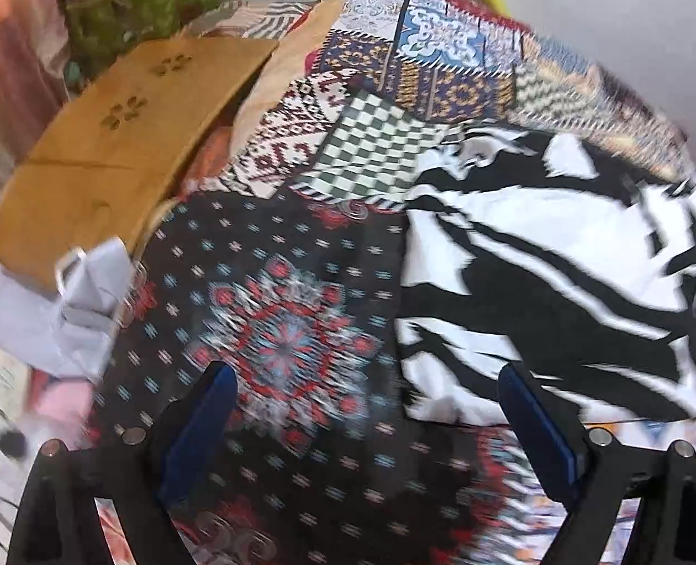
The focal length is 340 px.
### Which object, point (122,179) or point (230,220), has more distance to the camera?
point (122,179)

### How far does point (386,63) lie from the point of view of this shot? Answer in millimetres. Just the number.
391

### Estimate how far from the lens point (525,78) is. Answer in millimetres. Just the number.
371

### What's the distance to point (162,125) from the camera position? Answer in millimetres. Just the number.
360

